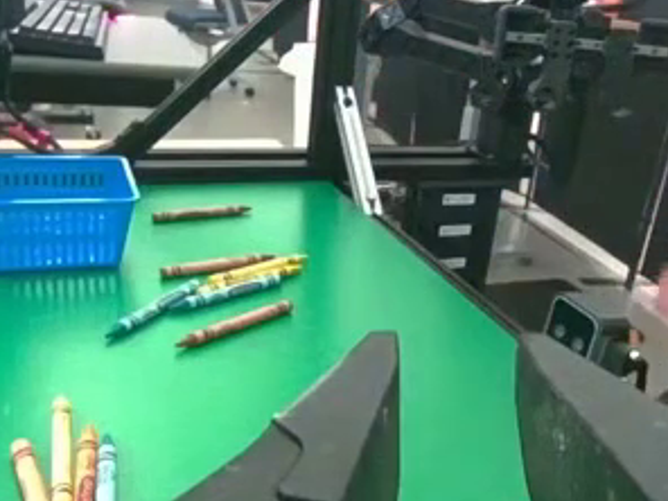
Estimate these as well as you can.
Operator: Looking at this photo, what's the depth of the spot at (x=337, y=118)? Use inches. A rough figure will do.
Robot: 31 inches
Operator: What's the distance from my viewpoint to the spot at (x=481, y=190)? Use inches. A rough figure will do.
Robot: 36 inches
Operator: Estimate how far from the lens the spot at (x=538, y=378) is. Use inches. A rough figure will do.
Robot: 4 inches
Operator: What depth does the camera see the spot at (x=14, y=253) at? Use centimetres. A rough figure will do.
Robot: 53 centimetres
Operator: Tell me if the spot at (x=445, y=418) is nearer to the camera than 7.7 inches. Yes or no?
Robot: No
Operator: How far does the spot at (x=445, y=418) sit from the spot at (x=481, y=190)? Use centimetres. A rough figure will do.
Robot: 54 centimetres
